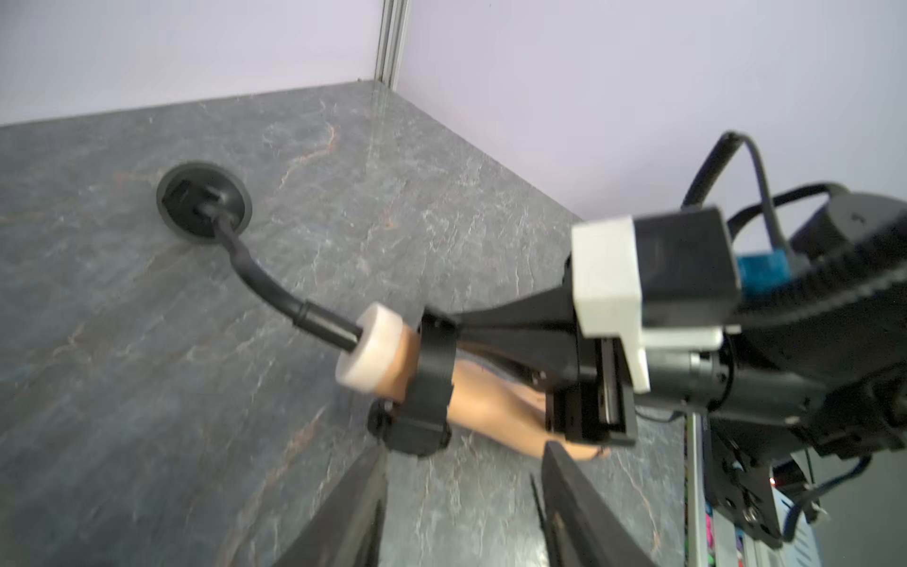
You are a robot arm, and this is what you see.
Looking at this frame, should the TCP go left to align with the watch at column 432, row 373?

yes

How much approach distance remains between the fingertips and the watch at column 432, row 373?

approximately 62 mm

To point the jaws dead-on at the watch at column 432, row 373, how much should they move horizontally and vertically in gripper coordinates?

13 mm left, 25 mm down

